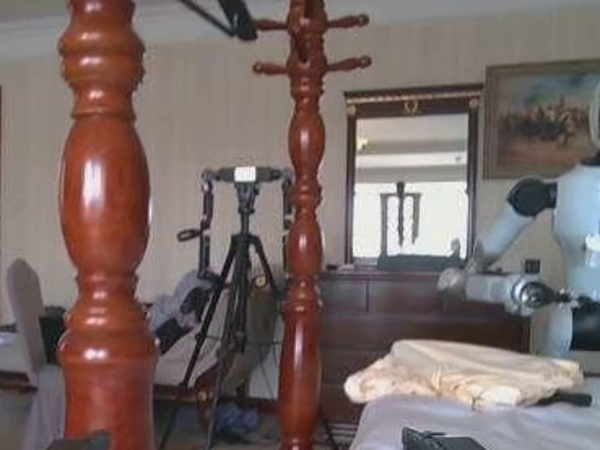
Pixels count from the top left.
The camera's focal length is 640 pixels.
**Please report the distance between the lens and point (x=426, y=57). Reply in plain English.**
Looks like 3.78 m.

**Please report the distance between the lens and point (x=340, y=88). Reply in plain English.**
Looks like 3.83 m.

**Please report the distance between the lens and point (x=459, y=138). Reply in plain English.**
Looks like 3.67 m.

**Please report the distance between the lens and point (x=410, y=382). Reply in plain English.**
Looks like 1.42 m.

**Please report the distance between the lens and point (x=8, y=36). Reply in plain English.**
Looks like 4.31 m.

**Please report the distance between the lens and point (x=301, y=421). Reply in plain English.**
Looks like 1.38 m.

